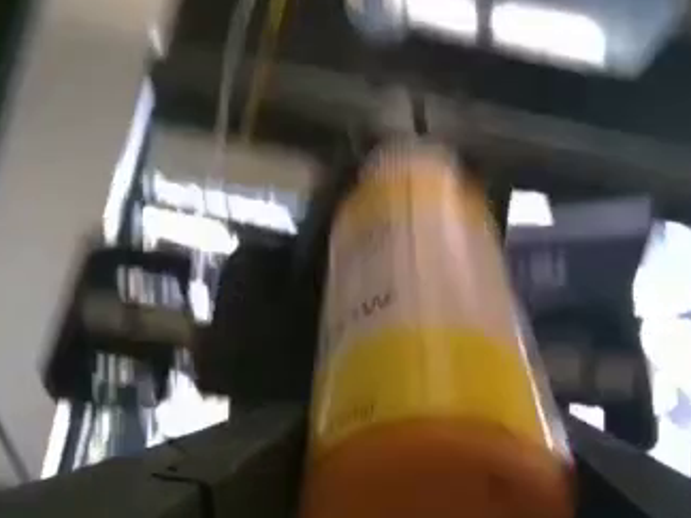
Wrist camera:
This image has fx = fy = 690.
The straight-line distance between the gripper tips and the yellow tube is 0.024 m.
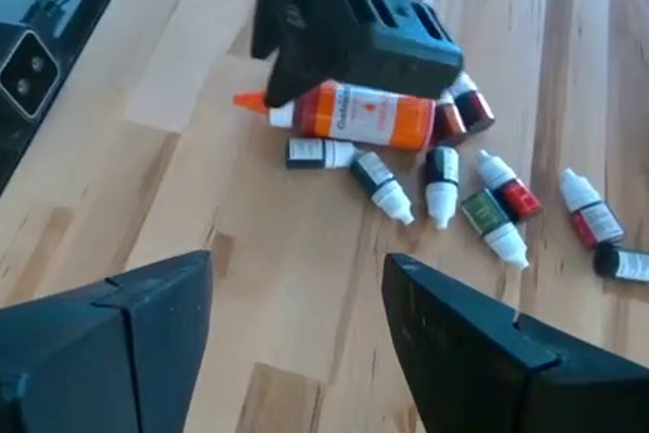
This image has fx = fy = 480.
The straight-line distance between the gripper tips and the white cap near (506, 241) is 0.204 m.
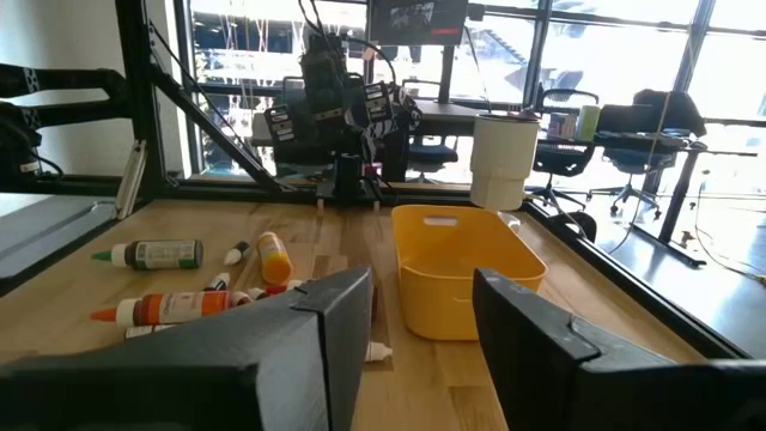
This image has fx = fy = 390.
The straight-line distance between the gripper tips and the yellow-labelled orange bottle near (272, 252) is 0.390 m.
